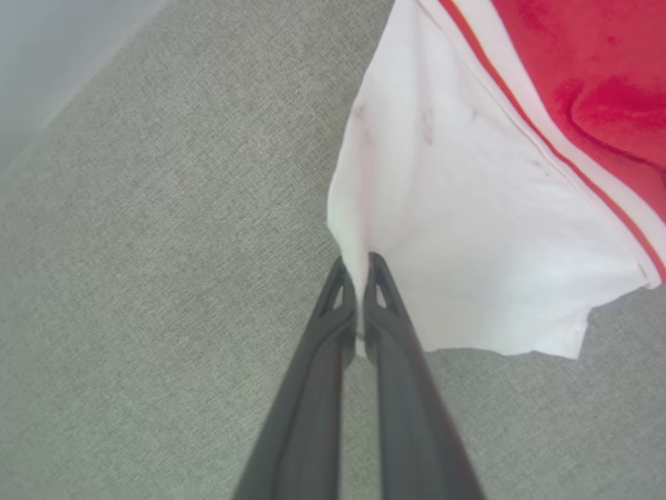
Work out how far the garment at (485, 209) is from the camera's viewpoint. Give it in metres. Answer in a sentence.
Looking through the camera, the garment at (485, 209) is about 0.138 metres away.
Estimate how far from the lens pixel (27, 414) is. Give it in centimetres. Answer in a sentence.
The camera is separated from pixel (27, 414) by 20.1 centimetres.
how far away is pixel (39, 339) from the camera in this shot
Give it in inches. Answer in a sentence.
Along the camera's viewing axis, pixel (39, 339) is 7.7 inches out.
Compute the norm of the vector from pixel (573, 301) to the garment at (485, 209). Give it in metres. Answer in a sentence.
Between pixel (573, 301) and the garment at (485, 209), the distance is 0.056 metres.
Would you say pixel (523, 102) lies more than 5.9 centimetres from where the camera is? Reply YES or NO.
YES.
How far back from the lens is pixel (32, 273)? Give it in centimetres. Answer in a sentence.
Pixel (32, 273) sits 19.6 centimetres from the camera.
